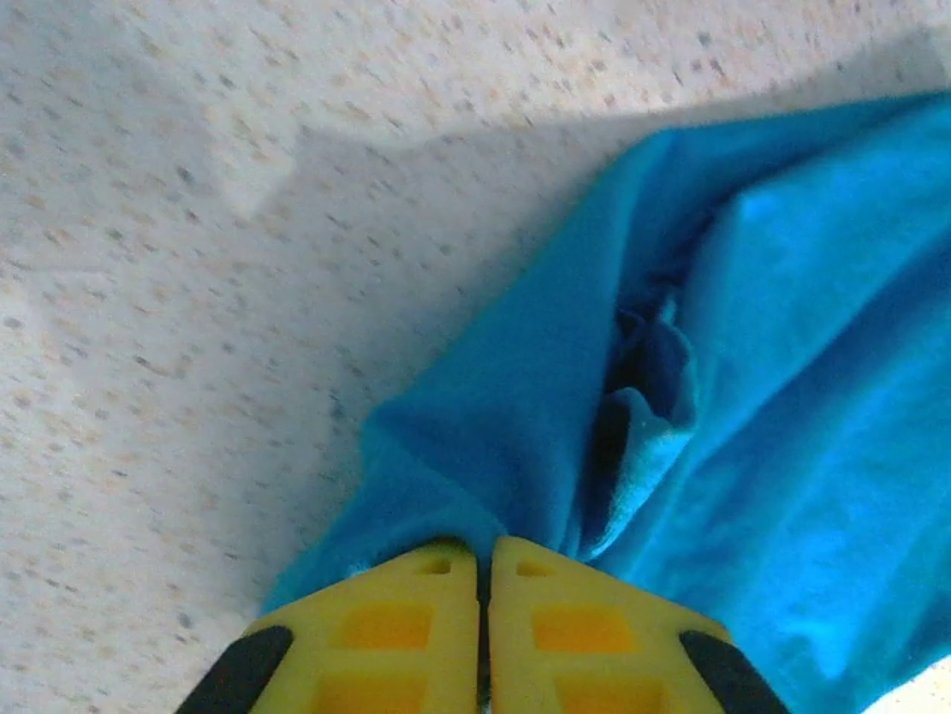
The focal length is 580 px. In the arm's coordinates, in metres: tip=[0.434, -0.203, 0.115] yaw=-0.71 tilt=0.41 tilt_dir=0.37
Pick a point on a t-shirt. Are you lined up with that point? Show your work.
T-shirt: pixel (803, 372)
Spot straight below the gripper: (441, 467)
Error right in the picture ~ 0.132 m
Error up in the picture ~ 0.016 m
Picture right, in the arm's axes = (cos(yaw), sin(yaw)) = (cos(-0.71), sin(-0.71)) = (0.758, -0.652)
Picture up, in the arm's axes = (-sin(yaw), cos(yaw)) = (0.652, 0.758)
Move = error right * picture right + error up * picture up = 0.132 * (0.758, -0.652) + 0.016 * (0.652, 0.758) = (0.110, -0.074) m
Target = tip + move = (0.434, -0.203) + (0.110, -0.074) = (0.544, -0.277) m
Distance to move = sqrt(0.110**2 + (-0.074)**2) = 0.133 m
Lined up (within 0.02 m)? 0.133 >= 0.02, so no
